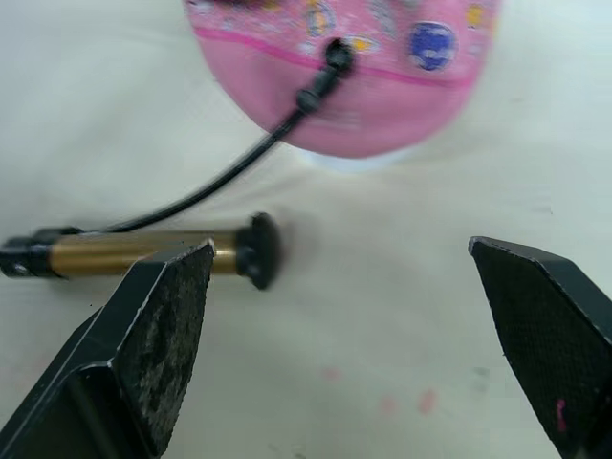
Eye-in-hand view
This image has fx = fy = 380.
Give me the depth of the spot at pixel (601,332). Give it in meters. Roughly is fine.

0.06 m

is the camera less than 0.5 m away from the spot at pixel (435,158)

yes

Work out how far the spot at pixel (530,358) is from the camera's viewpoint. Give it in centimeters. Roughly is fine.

8 cm

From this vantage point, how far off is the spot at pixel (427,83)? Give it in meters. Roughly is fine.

0.19 m

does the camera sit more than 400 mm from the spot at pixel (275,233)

no

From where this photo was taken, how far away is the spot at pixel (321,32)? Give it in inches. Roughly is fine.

8 in

